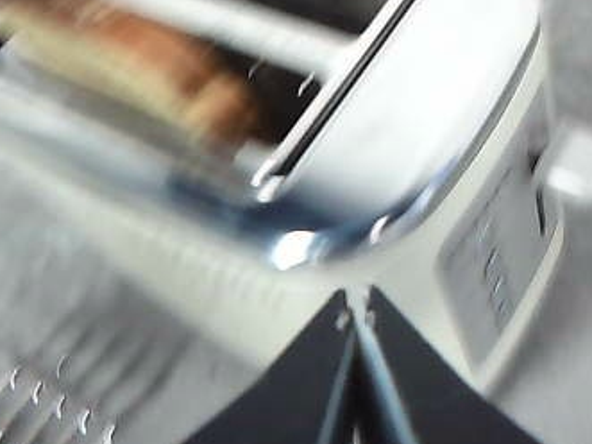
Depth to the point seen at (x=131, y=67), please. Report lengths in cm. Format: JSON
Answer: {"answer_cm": 27.1}
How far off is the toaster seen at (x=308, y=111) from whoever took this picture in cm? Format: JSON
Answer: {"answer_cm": 26.8}
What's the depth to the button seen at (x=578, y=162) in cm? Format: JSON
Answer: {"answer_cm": 28.2}
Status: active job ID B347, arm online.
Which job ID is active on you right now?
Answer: The active job ID is B347.
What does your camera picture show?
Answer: It shows a blurry close-up of a cream and chrome toaster with something brown and yellowish in its slot, and the dark tips of my gripper in front.
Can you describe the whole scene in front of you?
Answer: A cream toaster with a shiny metal top sits on a grey surface, with a brown and pale yellow item in its slot. The dark fingers of my gripper point toward it from the bottom of the view. The picture is blurred, as if the camera was moving.
